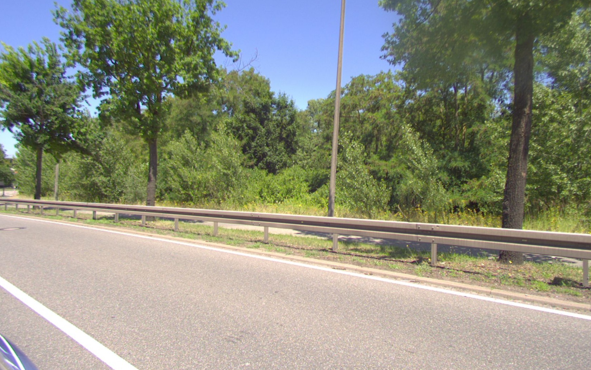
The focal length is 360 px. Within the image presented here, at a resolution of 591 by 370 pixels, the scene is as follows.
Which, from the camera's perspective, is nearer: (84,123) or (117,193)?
(84,123)

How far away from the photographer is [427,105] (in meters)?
18.9

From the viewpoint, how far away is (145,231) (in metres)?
11.0

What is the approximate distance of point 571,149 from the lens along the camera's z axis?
38.4 ft

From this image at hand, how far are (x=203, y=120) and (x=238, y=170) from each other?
464 inches

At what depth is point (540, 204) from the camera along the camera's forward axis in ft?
38.5

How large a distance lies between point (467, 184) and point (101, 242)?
57.5ft

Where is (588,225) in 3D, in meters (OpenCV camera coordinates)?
(7.46, 1.00, 9.09)

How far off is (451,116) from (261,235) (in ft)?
50.2

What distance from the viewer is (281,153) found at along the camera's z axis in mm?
32394

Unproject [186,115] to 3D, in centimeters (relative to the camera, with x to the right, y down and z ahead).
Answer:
(-907, -564, 2991)

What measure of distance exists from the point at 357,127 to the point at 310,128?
24.5 meters

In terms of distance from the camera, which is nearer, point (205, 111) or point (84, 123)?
point (84, 123)

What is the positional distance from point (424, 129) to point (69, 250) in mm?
18285

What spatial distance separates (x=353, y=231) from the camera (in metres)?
6.60

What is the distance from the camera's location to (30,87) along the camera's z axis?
19.9 metres

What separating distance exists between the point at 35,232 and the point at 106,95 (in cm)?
567

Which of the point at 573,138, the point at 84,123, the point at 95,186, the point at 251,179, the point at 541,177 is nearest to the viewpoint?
the point at 573,138

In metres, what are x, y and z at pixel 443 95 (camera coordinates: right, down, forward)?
(8.39, -4.90, 20.16)

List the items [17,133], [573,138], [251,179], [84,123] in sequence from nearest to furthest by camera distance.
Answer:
[573,138] < [17,133] < [84,123] < [251,179]

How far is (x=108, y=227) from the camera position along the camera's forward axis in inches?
488

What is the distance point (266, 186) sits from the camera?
24534 millimetres

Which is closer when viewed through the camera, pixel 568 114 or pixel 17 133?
pixel 568 114
